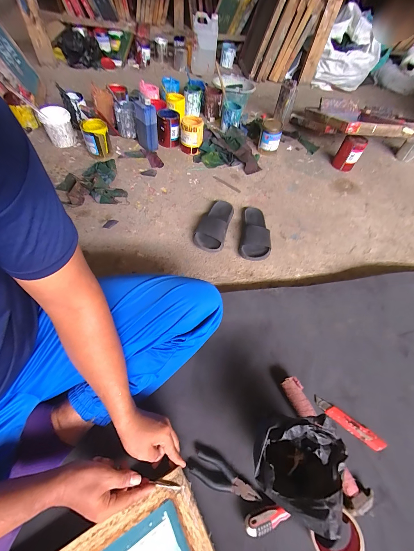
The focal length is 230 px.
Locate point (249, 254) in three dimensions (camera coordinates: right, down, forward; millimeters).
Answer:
(149, -73, 820)

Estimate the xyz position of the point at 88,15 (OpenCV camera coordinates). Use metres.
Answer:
(-0.701, -1.543, 1.379)

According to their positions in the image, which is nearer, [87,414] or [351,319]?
[87,414]

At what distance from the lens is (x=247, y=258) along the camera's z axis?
817 mm

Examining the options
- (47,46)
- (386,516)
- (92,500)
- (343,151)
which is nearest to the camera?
(92,500)

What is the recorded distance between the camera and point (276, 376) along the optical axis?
59.6cm

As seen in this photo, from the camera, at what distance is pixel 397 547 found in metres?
0.433

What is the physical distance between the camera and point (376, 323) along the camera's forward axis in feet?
2.204

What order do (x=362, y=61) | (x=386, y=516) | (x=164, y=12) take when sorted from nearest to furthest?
(x=386, y=516)
(x=362, y=61)
(x=164, y=12)

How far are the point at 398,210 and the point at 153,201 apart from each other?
1.059m

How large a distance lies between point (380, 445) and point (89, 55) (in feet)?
7.025

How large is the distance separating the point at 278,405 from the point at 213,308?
0.933ft

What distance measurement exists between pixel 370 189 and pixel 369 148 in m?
0.361

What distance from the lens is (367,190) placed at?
42.68 inches

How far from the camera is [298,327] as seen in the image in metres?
0.662

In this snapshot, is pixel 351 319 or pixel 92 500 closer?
pixel 92 500

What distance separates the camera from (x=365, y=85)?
160.2 cm

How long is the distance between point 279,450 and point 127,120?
51.81 inches

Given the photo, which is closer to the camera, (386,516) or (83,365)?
(83,365)

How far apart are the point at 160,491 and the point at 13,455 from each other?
0.262 metres

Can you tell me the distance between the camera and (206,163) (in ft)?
3.654

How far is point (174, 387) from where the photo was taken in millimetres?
558

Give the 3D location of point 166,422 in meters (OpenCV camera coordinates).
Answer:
(-0.082, 0.295, 0.465)
